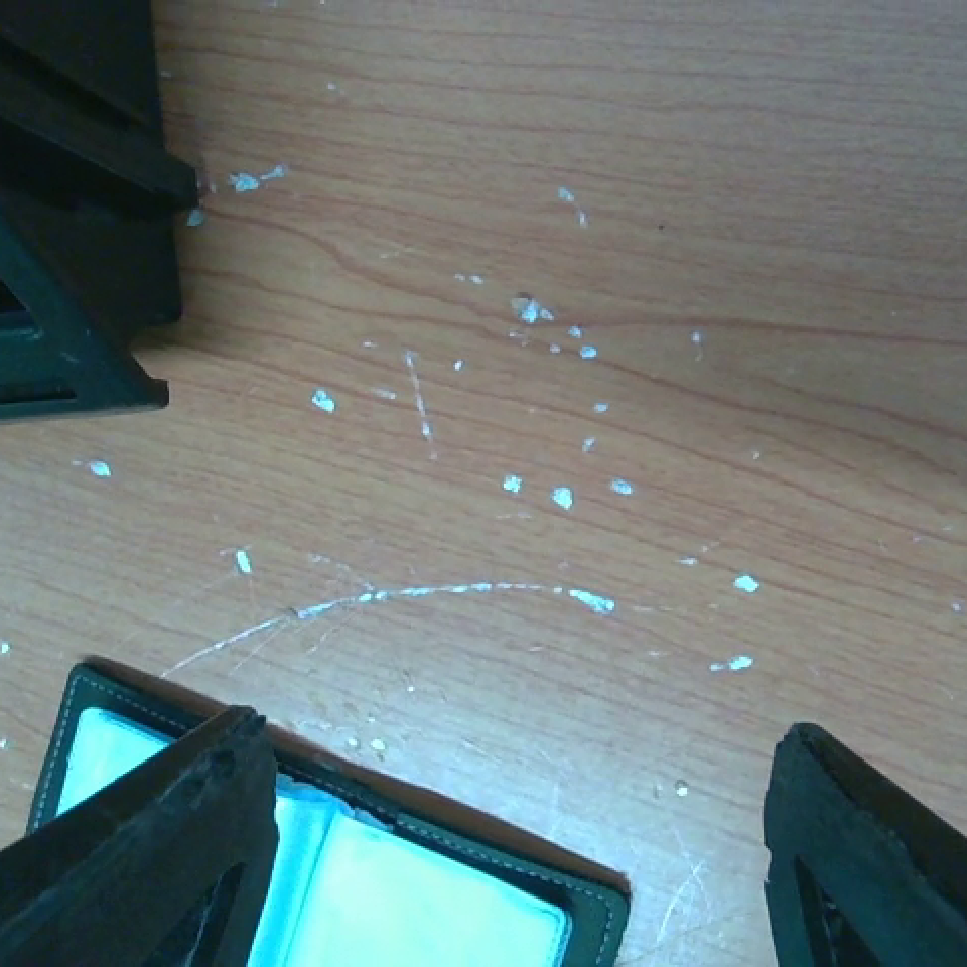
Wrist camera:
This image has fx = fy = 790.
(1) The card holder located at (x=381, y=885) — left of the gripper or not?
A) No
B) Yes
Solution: B)
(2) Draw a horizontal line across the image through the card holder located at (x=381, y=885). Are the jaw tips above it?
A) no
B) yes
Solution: B)
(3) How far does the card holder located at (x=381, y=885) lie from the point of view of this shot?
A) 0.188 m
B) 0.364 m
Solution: A)
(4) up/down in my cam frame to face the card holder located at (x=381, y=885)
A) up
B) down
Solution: B)
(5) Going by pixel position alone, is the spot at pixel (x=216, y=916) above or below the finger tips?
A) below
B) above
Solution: A)
